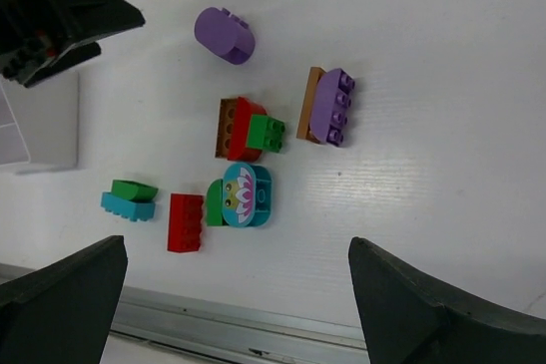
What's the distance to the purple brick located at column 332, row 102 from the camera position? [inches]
12.8
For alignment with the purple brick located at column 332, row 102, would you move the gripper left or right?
right
